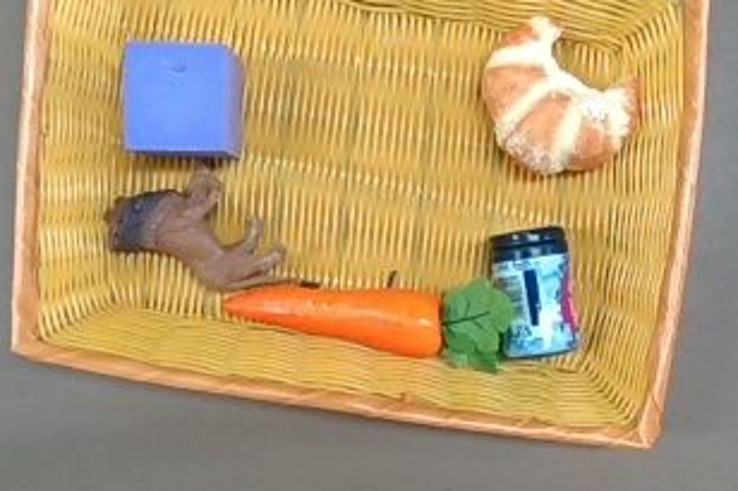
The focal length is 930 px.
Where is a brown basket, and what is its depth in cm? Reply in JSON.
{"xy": [363, 22], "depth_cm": 59.9}
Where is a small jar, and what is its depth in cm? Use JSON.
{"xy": [533, 264], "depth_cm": 57.0}
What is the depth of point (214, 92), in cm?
54.1
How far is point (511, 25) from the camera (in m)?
0.59
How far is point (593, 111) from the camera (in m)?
0.56
